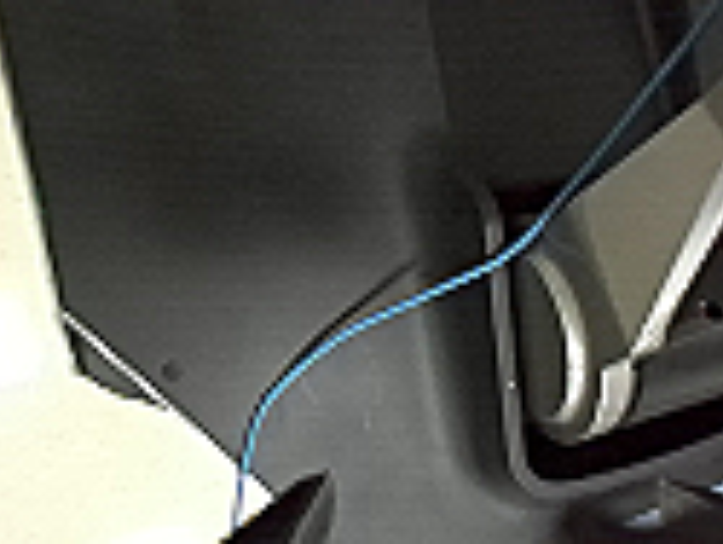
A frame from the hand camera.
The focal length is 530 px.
Query: How far back from the lens is the surface at (x=112, y=373)? Round it.
Result: 29 cm
Query: Work out how far the surface at (x=274, y=431) is from the camera's viewpoint. Round it.
Result: 29 cm
Query: Along the viewing direction, how far away is the surface at (x=263, y=78)? Round it.
Result: 29 cm
Query: Give the depth of the surface at (x=407, y=454) relative to the camera. Round it.
Result: 31 cm
Query: i need the depth for the surface at (x=147, y=147)
Round it.
Result: 29 cm
